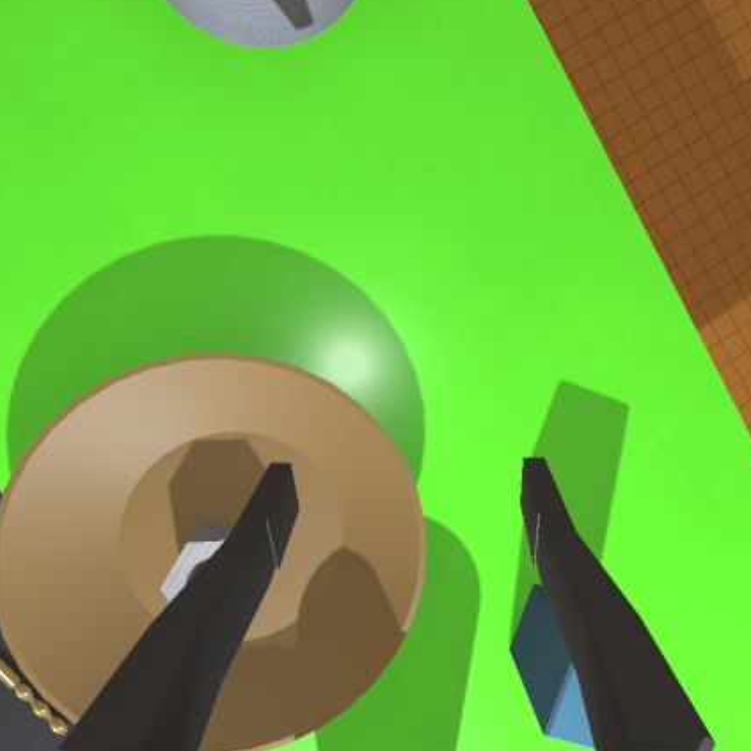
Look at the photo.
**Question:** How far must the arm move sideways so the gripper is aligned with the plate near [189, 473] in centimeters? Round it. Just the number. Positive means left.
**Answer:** 11

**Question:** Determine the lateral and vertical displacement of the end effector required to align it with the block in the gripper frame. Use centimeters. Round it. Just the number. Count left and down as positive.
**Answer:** [-6, 12]

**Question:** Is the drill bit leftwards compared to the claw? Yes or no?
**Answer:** Yes

